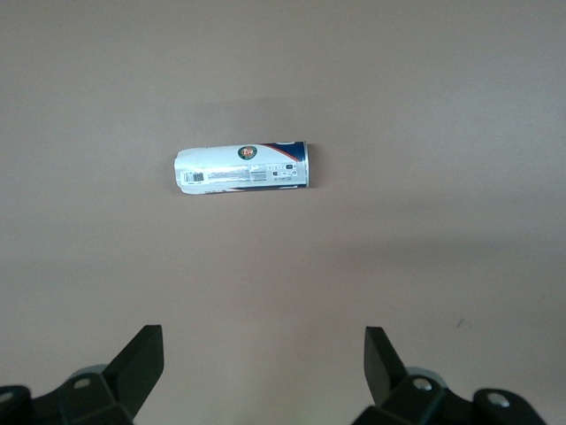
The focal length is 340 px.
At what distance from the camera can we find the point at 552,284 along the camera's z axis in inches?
24.35

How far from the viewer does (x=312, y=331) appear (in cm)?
63.9

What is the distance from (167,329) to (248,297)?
0.17 meters

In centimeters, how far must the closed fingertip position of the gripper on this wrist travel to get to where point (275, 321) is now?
49.2

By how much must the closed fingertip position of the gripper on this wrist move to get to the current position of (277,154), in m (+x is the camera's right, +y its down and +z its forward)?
(-0.003, -0.157, 0.361)

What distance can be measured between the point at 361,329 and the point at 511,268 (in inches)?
11.55

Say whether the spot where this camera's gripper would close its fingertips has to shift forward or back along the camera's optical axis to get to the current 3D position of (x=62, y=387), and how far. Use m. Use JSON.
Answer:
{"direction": "back", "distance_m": 0.063}

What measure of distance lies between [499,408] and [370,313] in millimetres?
563

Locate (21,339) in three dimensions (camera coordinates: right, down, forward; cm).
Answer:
(-50.7, 23.6, 65.3)

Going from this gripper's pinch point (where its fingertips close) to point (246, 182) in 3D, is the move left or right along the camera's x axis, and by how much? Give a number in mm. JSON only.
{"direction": "left", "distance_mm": 51}

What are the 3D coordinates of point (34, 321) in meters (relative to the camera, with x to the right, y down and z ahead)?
(-0.478, 0.201, 0.647)

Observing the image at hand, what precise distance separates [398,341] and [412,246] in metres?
0.18

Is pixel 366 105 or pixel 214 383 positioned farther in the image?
pixel 214 383

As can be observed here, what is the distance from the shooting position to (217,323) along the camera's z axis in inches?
25.21

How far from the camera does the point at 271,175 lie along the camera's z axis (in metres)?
0.53

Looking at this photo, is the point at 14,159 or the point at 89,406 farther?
the point at 14,159

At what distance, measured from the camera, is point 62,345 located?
0.65 m

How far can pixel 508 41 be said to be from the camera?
561mm

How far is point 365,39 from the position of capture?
22.24 inches

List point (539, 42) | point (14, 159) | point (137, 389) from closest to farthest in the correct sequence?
point (137, 389) < point (539, 42) < point (14, 159)

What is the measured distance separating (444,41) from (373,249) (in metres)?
0.37

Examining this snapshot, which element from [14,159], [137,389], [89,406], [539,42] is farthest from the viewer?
[14,159]

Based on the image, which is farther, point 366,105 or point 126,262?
point 126,262

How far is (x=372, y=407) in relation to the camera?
0.09 metres

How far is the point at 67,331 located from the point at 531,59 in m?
0.96

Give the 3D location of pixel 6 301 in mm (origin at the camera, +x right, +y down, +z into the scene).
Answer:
(-527, 161, 642)

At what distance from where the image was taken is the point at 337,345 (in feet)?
2.11
